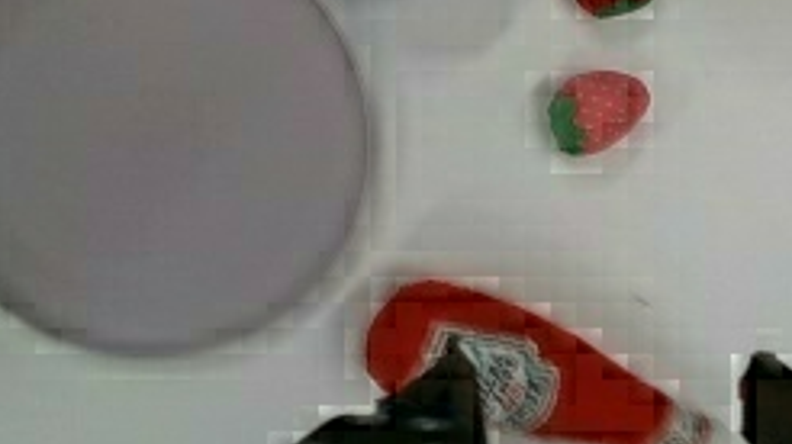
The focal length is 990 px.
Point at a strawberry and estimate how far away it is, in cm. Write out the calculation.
Position in the image: (600, 104)
Edges: (558, 146), (629, 75)
Apparent size = sqrt((629 - 558)**2 + (146 - 75)**2) = 100 px
Real size ~ 5.6 cm
Depth = focal length * real size / apparent size = 990 * 5.6 / 100 = 55.4 cm
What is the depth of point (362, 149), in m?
0.57
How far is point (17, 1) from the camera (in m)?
0.54
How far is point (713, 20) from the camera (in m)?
0.58
